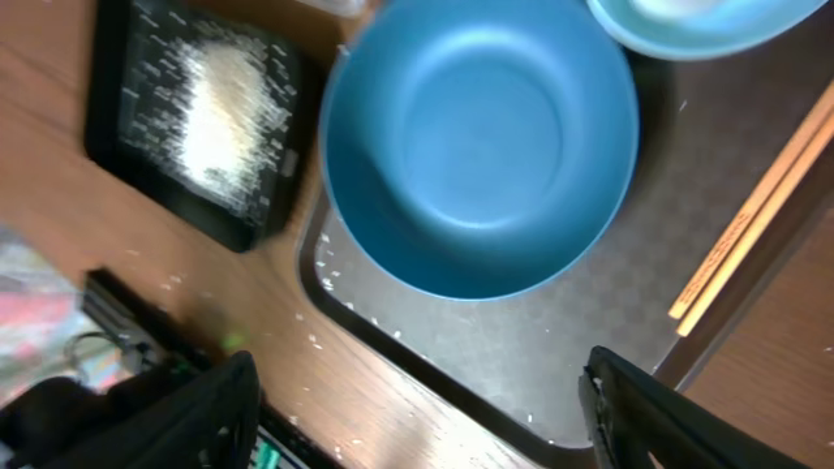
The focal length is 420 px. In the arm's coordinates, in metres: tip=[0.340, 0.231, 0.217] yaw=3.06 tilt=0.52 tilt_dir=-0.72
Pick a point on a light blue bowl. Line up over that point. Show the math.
Light blue bowl: at (731, 28)
Spot straight below the gripper: (542, 253)
Error right in the picture ≈ 0.089 m
Error up in the picture ≈ 0.125 m
Picture right, in the arm's axes = (cos(yaw), sin(yaw)) = (cos(3.06), sin(3.06)) = (-0.997, 0.082)
Picture up, in the arm's axes = (-sin(yaw), cos(yaw)) = (-0.082, -0.997)
Move = error right * picture right + error up * picture up = 0.089 * (-0.997, 0.082) + 0.125 * (-0.082, -0.997) = (-0.099, -0.117) m
Goal = tip + move = (0.340, 0.231) + (-0.099, -0.117) = (0.241, 0.114) m
Distance to move = sqrt((-0.099)^2 + (-0.117)^2) = 0.153 m
Lined up to begin with (within 0.02 m)? 0.153 >= 0.02, so no
